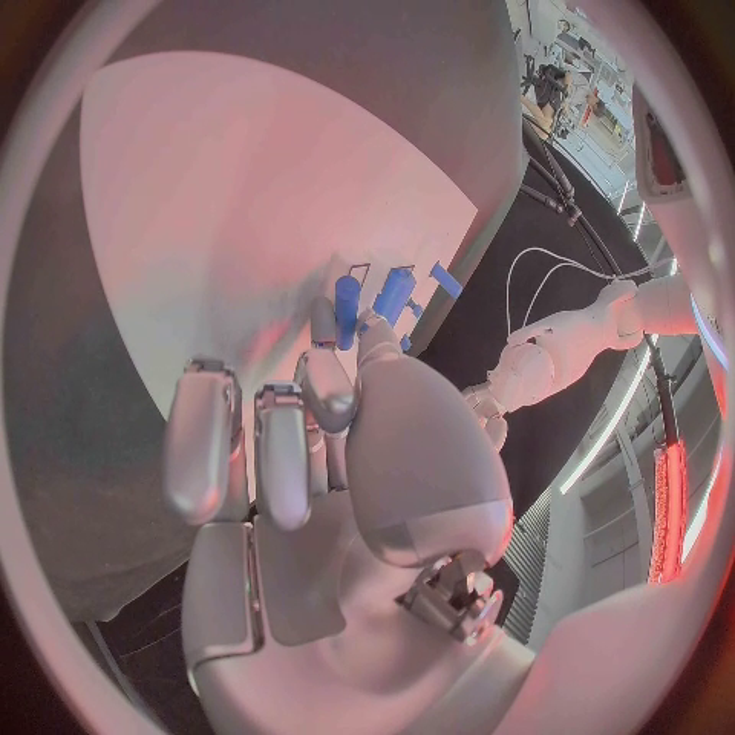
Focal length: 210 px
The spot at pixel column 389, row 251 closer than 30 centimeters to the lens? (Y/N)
Y
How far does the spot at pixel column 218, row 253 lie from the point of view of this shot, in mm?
61
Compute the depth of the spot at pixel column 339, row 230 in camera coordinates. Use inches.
3.9
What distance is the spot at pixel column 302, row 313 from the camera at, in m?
0.120
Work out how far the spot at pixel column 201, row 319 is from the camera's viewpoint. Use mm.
70
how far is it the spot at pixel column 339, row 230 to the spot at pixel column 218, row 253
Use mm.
62
